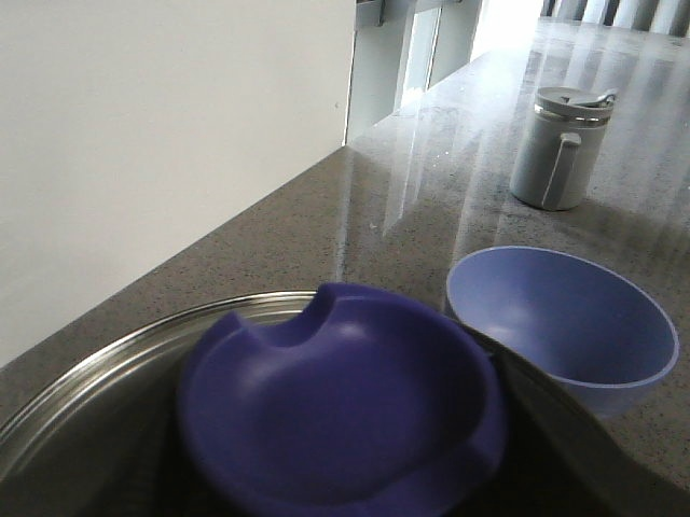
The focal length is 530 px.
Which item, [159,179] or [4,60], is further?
[159,179]

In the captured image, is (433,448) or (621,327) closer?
(433,448)

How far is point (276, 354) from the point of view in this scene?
4.38 inches

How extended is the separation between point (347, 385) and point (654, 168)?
2.690 feet

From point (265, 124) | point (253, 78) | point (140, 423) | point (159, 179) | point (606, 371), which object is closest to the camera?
point (140, 423)

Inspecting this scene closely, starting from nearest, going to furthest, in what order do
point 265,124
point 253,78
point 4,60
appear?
point 4,60, point 253,78, point 265,124

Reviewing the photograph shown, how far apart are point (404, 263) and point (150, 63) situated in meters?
0.276

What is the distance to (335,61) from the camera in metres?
0.649

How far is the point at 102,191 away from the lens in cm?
38.2

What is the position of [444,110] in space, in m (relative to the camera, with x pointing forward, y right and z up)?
(0.927, 0.172, 0.221)

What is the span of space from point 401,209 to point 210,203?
0.700ft

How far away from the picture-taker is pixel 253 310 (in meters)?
0.198

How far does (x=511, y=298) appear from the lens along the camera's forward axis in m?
0.430

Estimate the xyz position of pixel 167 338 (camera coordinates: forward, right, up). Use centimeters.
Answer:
(17.9, -6.0, -3.4)

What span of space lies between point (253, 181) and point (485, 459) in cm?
49.7

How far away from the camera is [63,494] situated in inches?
2.55

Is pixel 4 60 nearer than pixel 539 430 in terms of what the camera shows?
No

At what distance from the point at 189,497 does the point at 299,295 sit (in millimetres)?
120

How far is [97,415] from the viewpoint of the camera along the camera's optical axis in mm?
160

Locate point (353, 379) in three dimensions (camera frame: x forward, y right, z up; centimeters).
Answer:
(11.0, 0.2, -2.9)

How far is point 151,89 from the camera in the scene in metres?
0.394

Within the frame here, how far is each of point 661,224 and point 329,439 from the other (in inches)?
25.67

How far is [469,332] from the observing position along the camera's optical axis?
0.678ft
